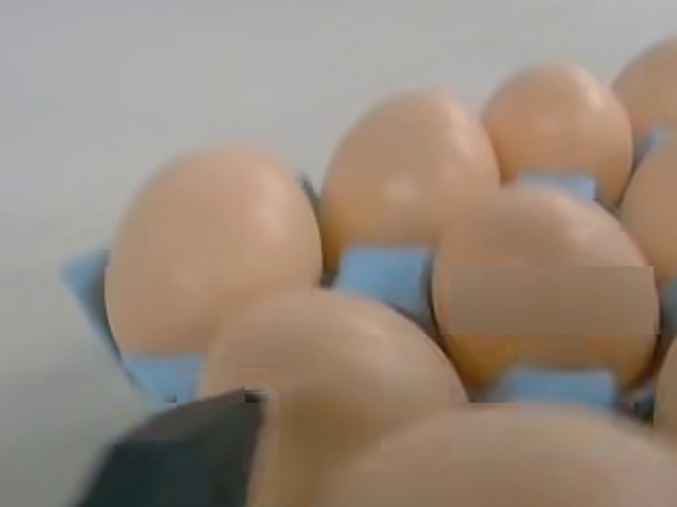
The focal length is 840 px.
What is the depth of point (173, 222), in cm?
15.0
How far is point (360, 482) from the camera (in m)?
0.091
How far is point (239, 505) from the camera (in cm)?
9.4
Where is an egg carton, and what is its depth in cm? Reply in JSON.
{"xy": [390, 273], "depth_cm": 15.5}
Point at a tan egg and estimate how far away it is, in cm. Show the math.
Location: (220, 235)
Opposite edges: (104, 306), (301, 188)
Size in the image = √((301 − 104)² + (306 − 188)²) = 230 px
Actual size ≈ 4.3 cm
Depth = focal length × actual size / size in the image = 840 × 4.3 / 230 = 15.7 cm
